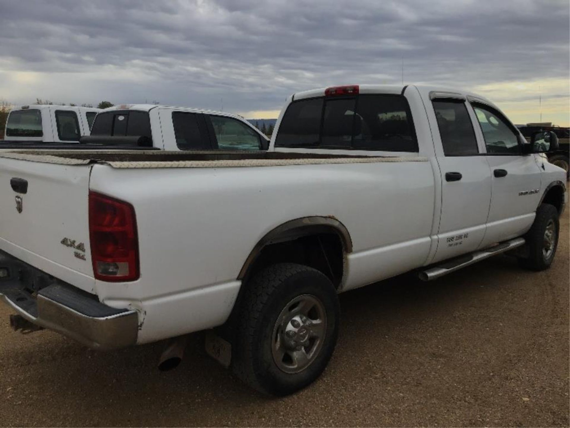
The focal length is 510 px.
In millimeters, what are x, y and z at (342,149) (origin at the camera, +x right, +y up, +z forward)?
(517, 584, 4574)

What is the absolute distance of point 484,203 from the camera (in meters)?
4.48

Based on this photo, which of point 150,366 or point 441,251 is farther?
point 441,251

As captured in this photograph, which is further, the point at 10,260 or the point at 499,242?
the point at 499,242

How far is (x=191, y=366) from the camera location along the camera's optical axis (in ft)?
11.6

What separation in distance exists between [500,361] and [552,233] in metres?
2.97

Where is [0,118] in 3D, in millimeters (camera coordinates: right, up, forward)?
(-12607, 4211, 22391)

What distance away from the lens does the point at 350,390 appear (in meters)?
3.21

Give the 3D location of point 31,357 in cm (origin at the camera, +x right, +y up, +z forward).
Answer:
(-180, -102, 360)

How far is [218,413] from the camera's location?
9.73 ft

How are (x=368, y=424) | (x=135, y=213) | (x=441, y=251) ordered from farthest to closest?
(x=441, y=251)
(x=368, y=424)
(x=135, y=213)

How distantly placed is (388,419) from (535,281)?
3422 mm

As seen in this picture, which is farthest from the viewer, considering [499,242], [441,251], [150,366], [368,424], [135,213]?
[499,242]

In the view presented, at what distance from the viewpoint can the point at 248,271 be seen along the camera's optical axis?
9.29ft

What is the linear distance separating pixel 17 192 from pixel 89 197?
2.79 feet

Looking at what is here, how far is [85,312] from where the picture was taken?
7.71 ft

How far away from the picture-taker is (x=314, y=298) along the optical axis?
3.12 meters

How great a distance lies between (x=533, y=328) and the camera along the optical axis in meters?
4.23

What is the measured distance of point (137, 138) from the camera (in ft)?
22.6

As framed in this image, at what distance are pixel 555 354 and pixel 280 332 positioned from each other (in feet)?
7.13

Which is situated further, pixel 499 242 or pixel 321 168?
pixel 499 242

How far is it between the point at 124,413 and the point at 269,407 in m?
0.84

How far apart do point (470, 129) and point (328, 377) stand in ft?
8.77
